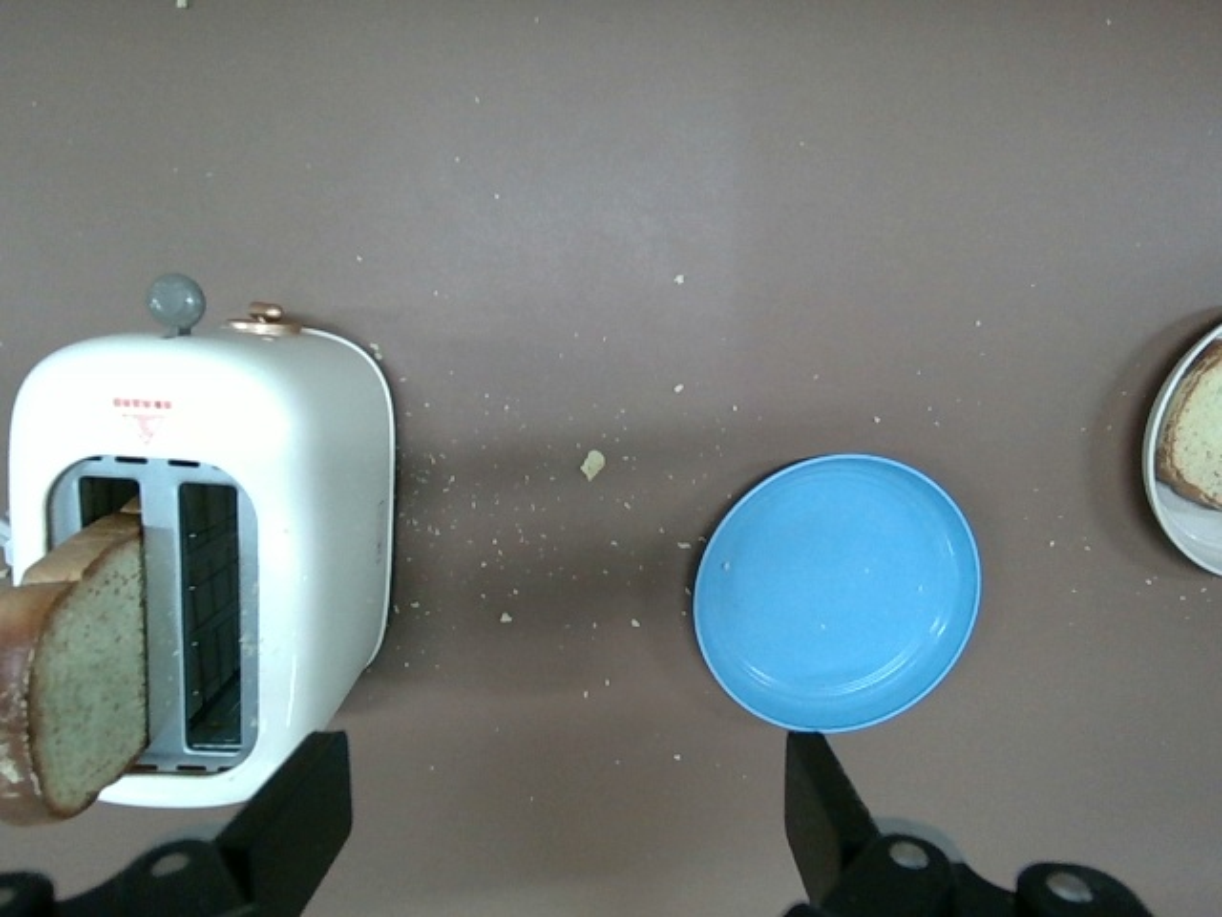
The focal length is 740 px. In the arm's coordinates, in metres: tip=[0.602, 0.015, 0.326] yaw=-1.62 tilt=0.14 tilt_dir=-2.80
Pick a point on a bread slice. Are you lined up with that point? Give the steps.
Bread slice: pixel (73, 682)
Going straight down, the gripper lands at: (574, 453)
Error right in the image ≈ -0.193 m
Error up in the image ≈ -0.042 m
Image right, in the arm's axes = (cos(yaw), sin(yaw)) = (cos(-1.62), sin(-1.62)) = (-0.049, -0.999)
Image up, in the arm's axes = (-sin(yaw), cos(yaw)) = (0.999, -0.049)
Move = error right * image right + error up * image up = -0.193 * (-0.049, -0.999) + (-0.042) * (0.999, -0.049) = (-0.033, 0.195) m
Target = tip + move = (0.602, 0.015) + (-0.033, 0.195) = (0.569, 0.210) m
Length of the move = sqrt((-0.033)^2 + 0.195^2) = 0.198 m
Lined up (within 0.02 m)? 0.198 >= 0.02, so no
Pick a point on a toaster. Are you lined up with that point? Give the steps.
Toaster: pixel (249, 428)
Going straight down, the gripper lands at: (574, 453)
Error right in the image ≈ -0.137 m
Error up in the image ≈ 0.047 m
Image right, in the arm's axes = (cos(yaw), sin(yaw)) = (cos(-1.62), sin(-1.62)) = (-0.049, -0.999)
Image up, in the arm's axes = (-sin(yaw), cos(yaw)) = (0.999, -0.049)
Move = error right * image right + error up * image up = -0.137 * (-0.049, -0.999) + 0.047 * (0.999, -0.049) = (0.054, 0.135) m
Target = tip + move = (0.602, 0.015) + (0.054, 0.135) = (0.656, 0.150) m
Length of the move = sqrt(0.054^2 + 0.135^2) = 0.145 m
Lined up (within 0.02 m)? 0.145 >= 0.02, so no
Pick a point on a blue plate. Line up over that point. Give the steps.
Blue plate: pixel (837, 581)
Going straight down, the gripper lands at: (574, 453)
Error right in the image ≈ 0.181 m
Error up in the image ≈ -0.095 m
Image right, in the arm's axes = (cos(yaw), sin(yaw)) = (cos(-1.62), sin(-1.62)) = (-0.049, -0.999)
Image up, in the arm's axes = (-sin(yaw), cos(yaw)) = (0.999, -0.049)
Move = error right * image right + error up * image up = 0.181 * (-0.049, -0.999) + (-0.095) * (0.999, -0.049) = (-0.104, -0.176) m
Target = tip + move = (0.602, 0.015) + (-0.104, -0.176) = (0.498, -0.161) m
Length of the move = sqrt((-0.104)^2 + (-0.176)^2) = 0.204 m
Lined up before moving (within 0.02 m)? 0.204 >= 0.02, so no
